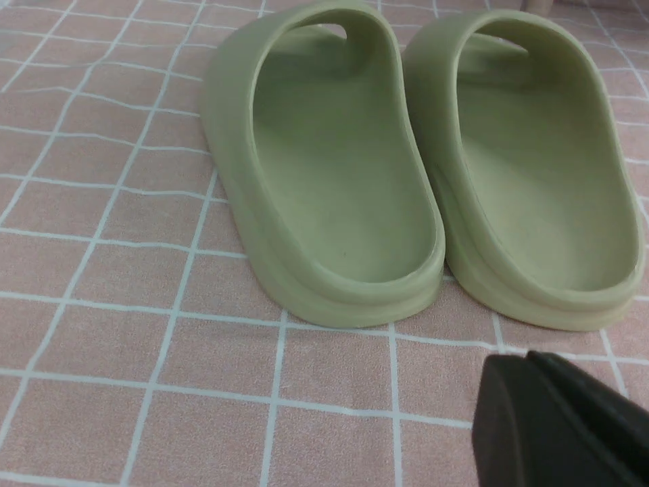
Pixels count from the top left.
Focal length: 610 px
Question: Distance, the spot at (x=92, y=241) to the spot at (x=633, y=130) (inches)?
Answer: 13.7 inches

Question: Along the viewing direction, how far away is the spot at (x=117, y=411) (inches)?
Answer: 9.0 inches

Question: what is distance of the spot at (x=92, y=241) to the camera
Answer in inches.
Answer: 11.5 inches

